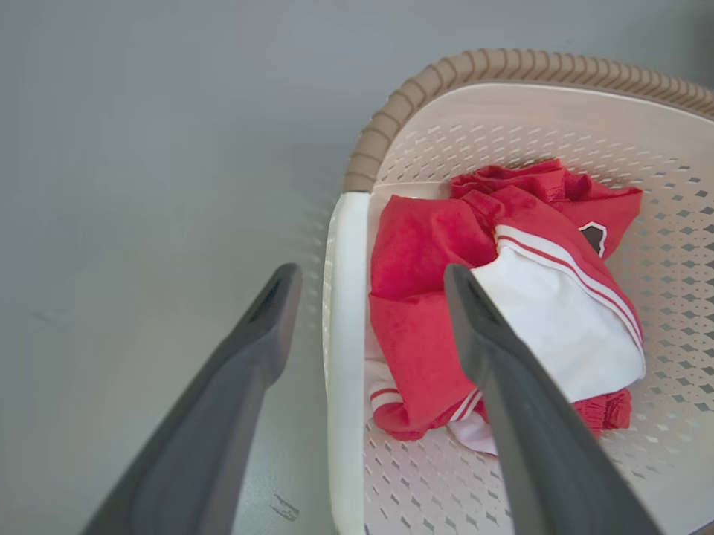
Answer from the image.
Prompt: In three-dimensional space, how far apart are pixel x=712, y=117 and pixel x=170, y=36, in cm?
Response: around 31.6 centimetres

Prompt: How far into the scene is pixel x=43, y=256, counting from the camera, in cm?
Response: around 21.8 centimetres

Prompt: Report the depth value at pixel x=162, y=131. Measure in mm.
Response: around 231 millimetres

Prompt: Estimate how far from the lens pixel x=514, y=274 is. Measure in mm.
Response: around 196 millimetres

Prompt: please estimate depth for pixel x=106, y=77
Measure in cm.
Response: around 22.0 centimetres

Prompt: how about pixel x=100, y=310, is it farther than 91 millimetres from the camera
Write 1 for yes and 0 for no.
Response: 1

